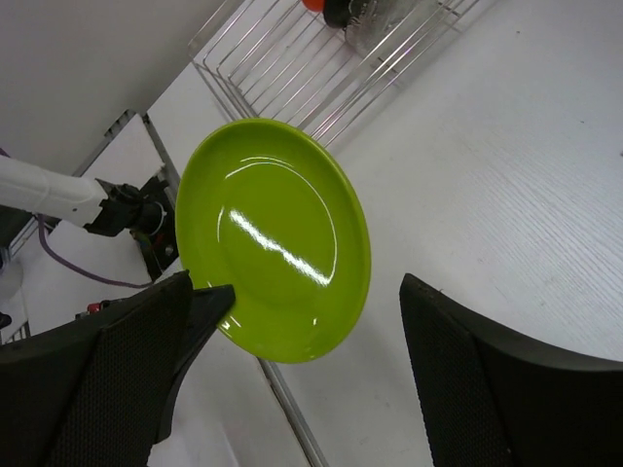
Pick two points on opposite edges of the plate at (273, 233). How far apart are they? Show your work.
Actual size ≈ 14.7 cm
Edges: (213, 132), (337, 345)
Apparent size = √((337 − 213)² + (345 − 132)²) = 246 px
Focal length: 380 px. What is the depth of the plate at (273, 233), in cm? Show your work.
Distance from the camera = focal length × actual size ÷ apparent size = 380 × 14.7 ÷ 246 = 22.7 cm
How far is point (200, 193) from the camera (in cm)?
26.1
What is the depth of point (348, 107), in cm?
58.5
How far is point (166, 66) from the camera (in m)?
0.847
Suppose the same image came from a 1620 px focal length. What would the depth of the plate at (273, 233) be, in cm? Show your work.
Distance from the camera = focal length × actual size ÷ apparent size = 1620 × 14.7 ÷ 246 = 96.8 cm
